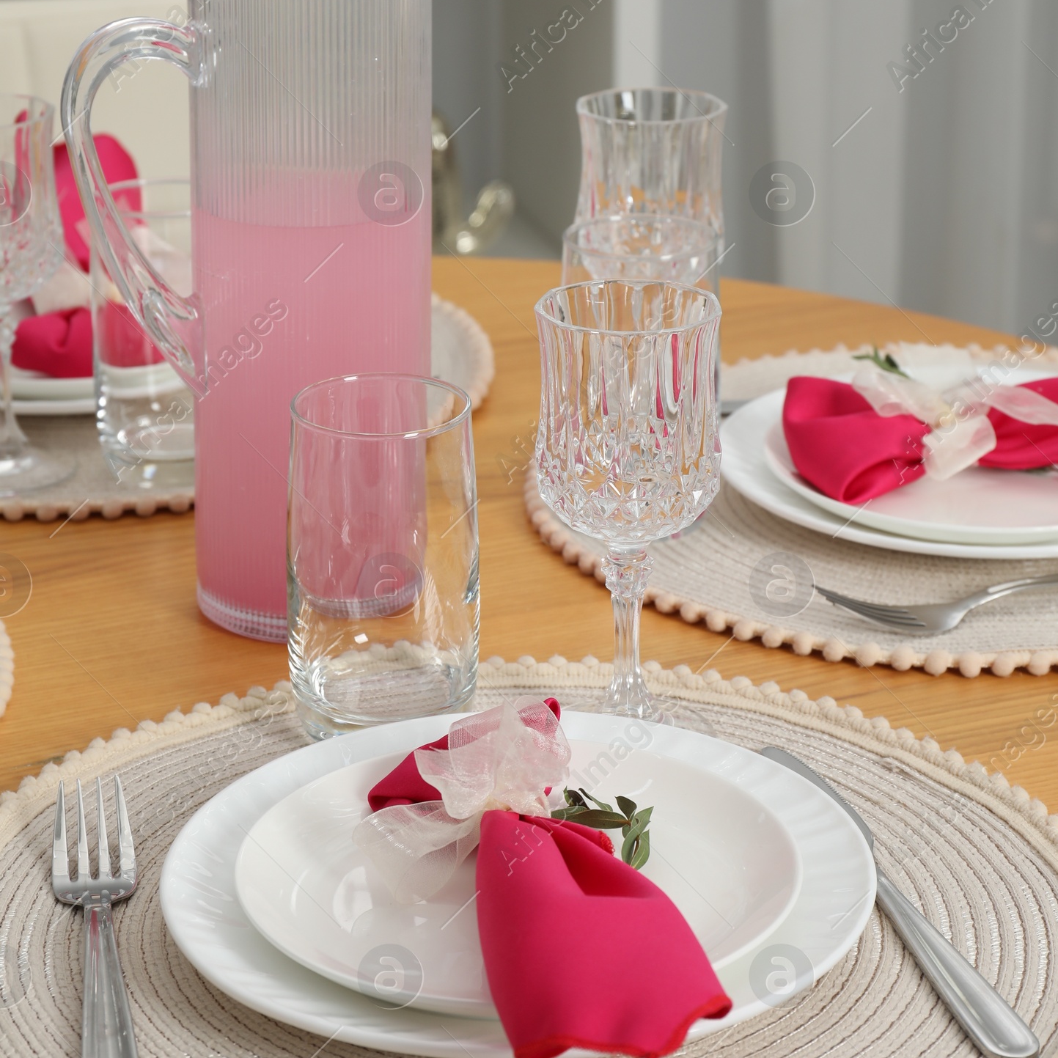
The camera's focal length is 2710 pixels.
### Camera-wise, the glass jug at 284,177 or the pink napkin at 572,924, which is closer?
pink napkin

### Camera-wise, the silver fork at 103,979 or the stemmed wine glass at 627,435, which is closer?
silver fork

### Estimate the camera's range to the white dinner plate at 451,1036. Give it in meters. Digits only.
0.89

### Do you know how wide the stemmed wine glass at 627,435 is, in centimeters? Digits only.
7

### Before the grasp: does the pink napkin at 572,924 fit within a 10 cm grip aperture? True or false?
true

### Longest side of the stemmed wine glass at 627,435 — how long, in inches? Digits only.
7

